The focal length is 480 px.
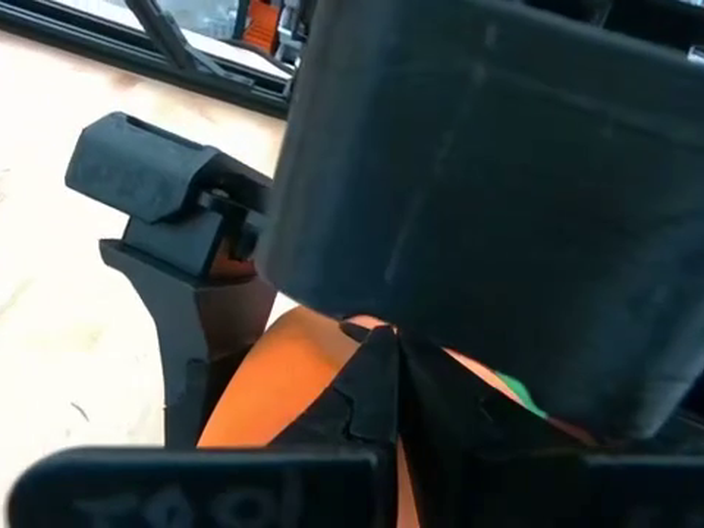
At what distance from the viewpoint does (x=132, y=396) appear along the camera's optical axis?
0.19 m

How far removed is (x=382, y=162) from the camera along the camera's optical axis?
61 mm

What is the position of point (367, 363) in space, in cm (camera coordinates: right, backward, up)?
(0.3, -8.6, -1.8)

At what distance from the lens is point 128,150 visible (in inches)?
4.35

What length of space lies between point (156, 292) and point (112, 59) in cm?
30.0

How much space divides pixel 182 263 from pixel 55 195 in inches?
6.80

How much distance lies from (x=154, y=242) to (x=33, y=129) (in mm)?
217

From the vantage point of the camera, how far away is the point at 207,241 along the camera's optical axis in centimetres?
11.5

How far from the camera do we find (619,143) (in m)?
0.06

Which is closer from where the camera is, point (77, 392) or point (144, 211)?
point (144, 211)

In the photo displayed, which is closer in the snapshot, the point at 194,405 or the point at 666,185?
the point at 666,185

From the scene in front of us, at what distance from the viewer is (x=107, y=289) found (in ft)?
0.71

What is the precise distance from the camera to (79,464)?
1.42 inches

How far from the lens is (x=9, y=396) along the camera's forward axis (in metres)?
0.17

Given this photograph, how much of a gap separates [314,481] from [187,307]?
0.09 m

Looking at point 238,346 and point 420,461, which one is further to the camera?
point 238,346

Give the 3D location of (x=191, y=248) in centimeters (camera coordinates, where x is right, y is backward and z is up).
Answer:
(-3.9, -11.6, 0.4)

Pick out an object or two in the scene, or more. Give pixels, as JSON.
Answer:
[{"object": "orange die", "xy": [277, 389]}]
